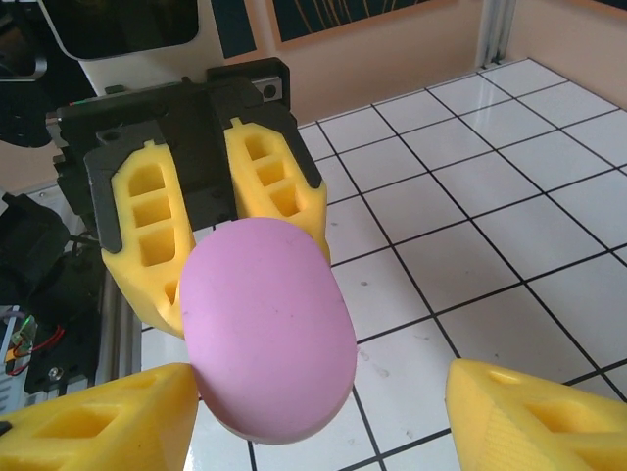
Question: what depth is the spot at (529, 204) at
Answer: About 459 mm.

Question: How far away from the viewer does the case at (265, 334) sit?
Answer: About 88 mm.

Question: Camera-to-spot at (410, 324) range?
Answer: About 382 mm.

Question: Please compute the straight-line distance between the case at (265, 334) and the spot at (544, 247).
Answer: About 418 mm.

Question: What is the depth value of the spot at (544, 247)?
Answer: About 415 mm.

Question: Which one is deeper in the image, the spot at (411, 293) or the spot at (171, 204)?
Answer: The spot at (411, 293).

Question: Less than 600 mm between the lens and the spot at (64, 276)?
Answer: Yes.

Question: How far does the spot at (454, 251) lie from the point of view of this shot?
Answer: About 431 mm.

